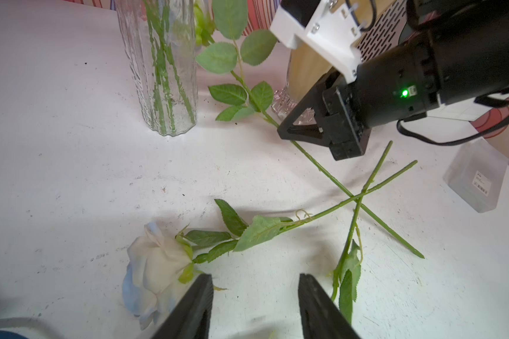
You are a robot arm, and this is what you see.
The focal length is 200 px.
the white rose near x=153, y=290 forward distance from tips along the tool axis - 1.3in.
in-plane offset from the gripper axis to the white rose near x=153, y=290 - 3.0in to the left and 2.1in down.
